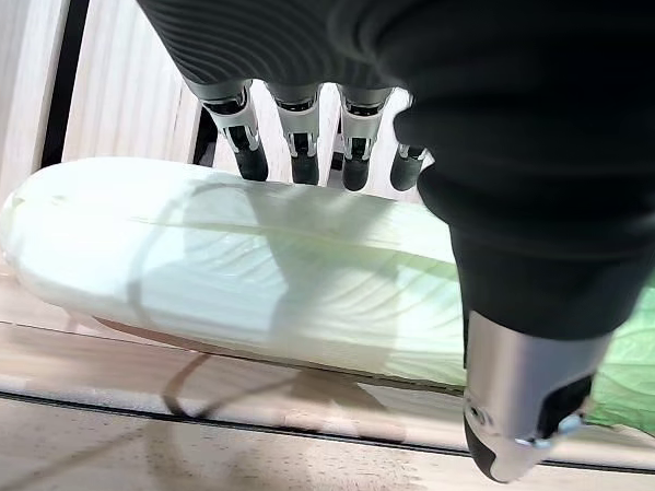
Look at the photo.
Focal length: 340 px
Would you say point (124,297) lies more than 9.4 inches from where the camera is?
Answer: No.
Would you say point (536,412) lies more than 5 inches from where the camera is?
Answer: No.
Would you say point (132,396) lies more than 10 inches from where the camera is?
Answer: No.
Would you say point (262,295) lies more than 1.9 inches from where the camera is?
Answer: Yes.
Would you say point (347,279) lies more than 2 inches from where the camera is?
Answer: Yes.
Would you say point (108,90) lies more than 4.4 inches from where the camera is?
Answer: Yes.
